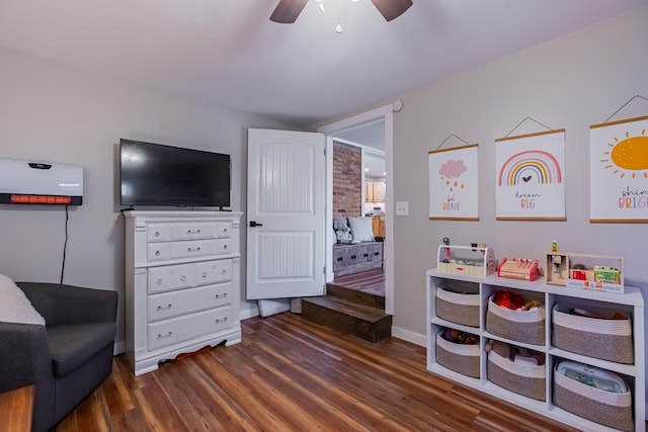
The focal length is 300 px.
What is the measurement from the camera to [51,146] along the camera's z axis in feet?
7.23

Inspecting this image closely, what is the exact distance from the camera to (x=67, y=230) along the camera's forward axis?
2.26 m

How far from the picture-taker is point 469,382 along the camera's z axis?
1990 millimetres

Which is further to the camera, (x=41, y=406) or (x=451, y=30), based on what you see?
(x=451, y=30)

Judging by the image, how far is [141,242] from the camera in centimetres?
221

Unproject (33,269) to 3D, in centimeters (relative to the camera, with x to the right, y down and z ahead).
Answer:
(-208, 38, 215)

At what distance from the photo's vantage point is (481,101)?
228 cm

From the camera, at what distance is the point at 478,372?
200 centimetres

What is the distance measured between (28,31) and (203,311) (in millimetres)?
2189

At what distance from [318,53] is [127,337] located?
2.63 metres

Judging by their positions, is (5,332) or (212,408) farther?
(212,408)

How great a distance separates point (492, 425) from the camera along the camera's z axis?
1627 millimetres

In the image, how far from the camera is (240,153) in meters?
3.30

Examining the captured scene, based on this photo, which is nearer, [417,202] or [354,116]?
[417,202]

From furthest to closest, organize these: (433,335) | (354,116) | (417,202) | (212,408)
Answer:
(354,116), (417,202), (433,335), (212,408)

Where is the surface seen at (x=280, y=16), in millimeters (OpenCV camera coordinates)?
(-204, -945, 1421)

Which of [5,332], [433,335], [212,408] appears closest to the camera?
[5,332]

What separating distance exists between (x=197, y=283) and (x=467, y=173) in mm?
2349

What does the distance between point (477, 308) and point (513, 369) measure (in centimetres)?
39

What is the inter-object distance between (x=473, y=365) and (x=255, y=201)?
244 cm

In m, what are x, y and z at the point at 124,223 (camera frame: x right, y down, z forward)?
(-1.69, 0.06, 2.54)

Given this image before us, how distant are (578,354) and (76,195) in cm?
338

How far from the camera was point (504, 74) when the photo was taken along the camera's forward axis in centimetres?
216
